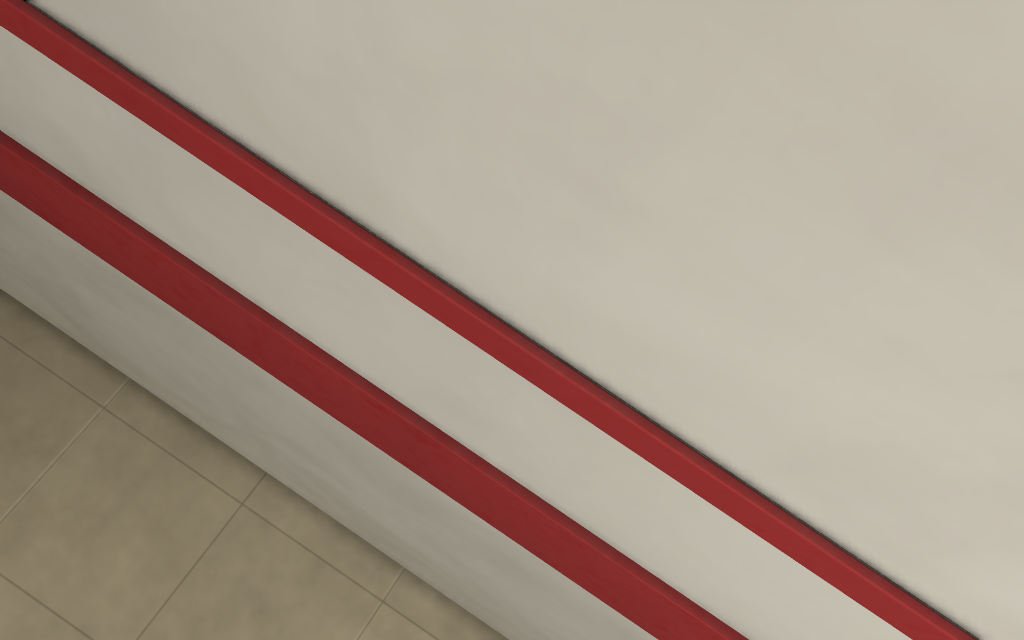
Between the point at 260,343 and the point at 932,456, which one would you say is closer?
the point at 932,456

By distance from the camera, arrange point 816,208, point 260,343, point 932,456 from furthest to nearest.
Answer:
point 260,343 > point 932,456 > point 816,208

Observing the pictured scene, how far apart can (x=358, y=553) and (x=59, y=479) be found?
78.4 centimetres

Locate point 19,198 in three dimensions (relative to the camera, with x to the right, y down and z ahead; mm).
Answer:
(-679, -168, 1164)

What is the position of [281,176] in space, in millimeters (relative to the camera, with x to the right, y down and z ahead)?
(-172, -107, 631)

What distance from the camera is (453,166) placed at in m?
0.493

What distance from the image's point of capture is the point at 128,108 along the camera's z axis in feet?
2.207

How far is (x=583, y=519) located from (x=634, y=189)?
1.930 feet

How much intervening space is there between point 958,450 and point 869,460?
0.207ft

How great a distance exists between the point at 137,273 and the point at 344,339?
1.339ft

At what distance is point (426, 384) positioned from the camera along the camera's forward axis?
33.74 inches

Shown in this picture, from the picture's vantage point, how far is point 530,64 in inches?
15.18

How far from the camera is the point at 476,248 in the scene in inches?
22.02

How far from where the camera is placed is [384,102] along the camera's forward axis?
480 mm

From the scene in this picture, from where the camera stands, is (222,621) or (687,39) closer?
(687,39)

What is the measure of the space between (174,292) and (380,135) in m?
0.688

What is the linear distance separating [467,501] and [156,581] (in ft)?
4.497

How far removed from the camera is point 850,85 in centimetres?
30.0

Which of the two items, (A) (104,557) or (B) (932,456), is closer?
(B) (932,456)

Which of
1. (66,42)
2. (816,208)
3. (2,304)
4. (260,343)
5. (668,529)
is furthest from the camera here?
(2,304)

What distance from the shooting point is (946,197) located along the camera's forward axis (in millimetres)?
316

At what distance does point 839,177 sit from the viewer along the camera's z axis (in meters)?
0.337

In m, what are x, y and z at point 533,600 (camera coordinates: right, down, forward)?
(0.039, 0.509, 1.531)
